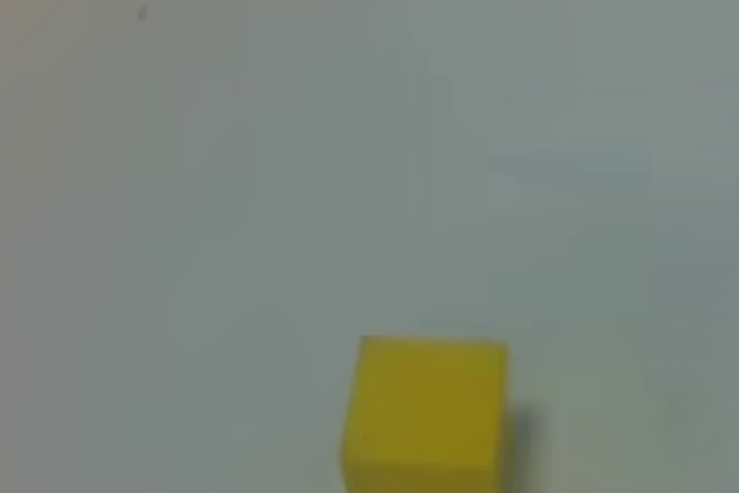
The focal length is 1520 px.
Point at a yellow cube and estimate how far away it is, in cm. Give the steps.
Position in the image: (424, 431)
Endpoints: (345, 436), (505, 443)
Apparent span = √((505 - 345)² + (443 - 436)²) = 160 px
Actual span ≈ 4.0 cm
Depth = focal length · actual span / apparent span = 1520 · 4.0 / 160 = 38.0 cm
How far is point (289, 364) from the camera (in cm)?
44.4
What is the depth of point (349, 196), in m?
0.487
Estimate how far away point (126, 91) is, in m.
0.520
